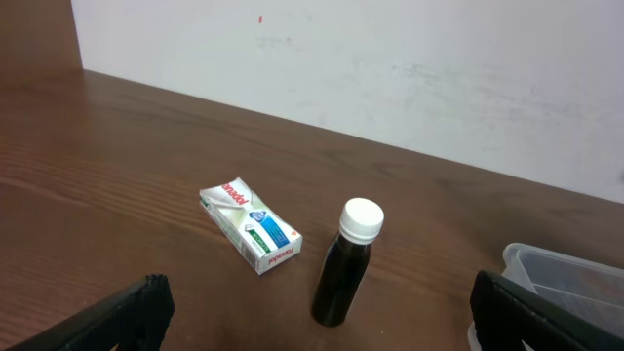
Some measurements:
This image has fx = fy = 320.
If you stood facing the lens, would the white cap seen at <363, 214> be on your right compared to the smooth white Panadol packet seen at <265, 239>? No
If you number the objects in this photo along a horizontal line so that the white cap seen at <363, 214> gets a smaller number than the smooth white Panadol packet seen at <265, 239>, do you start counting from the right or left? Right
